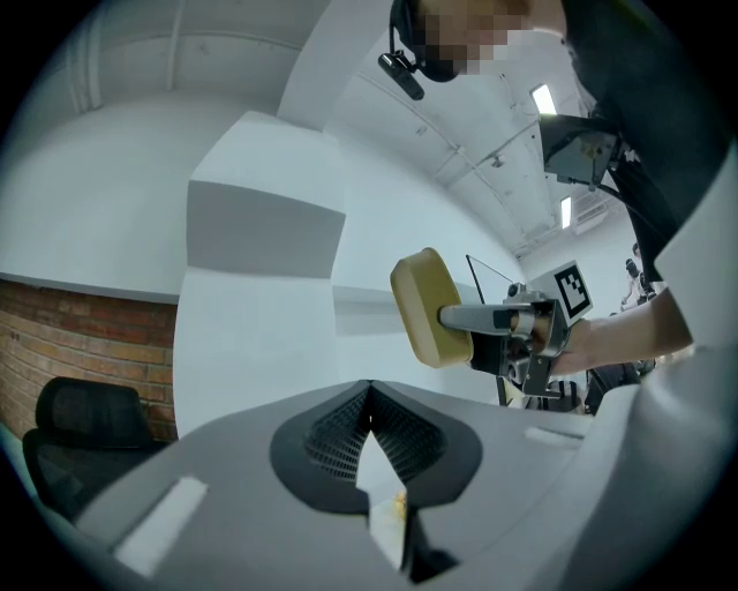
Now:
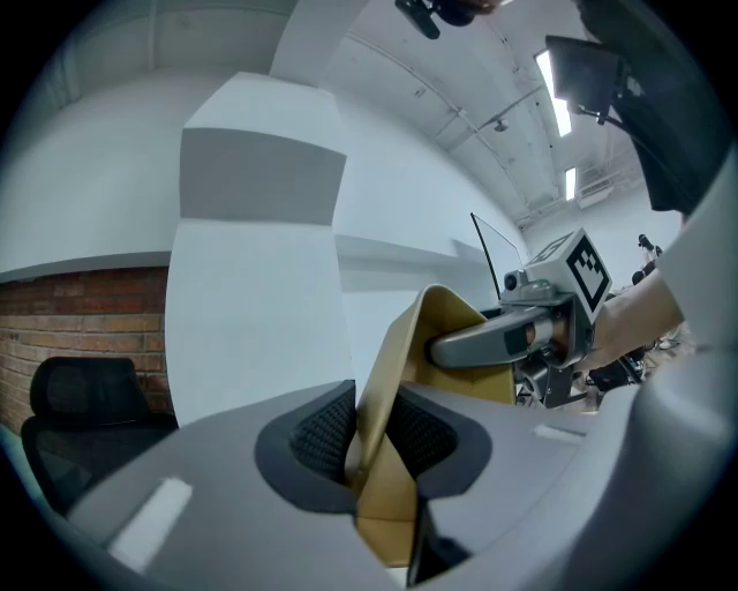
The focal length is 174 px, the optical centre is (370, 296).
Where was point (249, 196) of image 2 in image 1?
[253, 252]
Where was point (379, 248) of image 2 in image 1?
[375, 295]
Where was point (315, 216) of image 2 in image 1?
[314, 270]
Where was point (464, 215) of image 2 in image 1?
[460, 255]
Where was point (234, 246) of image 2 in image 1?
[238, 299]
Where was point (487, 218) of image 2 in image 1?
[482, 256]
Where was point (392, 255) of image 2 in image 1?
[387, 299]
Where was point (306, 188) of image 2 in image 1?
[306, 245]
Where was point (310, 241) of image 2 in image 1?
[309, 295]
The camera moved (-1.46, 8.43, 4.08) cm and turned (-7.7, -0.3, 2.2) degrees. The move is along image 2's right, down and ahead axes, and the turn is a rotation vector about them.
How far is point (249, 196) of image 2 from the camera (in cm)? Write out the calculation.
In image 1: (253, 252)
Lens distortion: too large to triangulate
Estimated depth ≈ 33.4 cm
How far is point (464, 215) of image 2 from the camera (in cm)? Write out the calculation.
In image 1: (460, 255)
Lens distortion: too large to triangulate
Estimated depth ≈ 120.6 cm
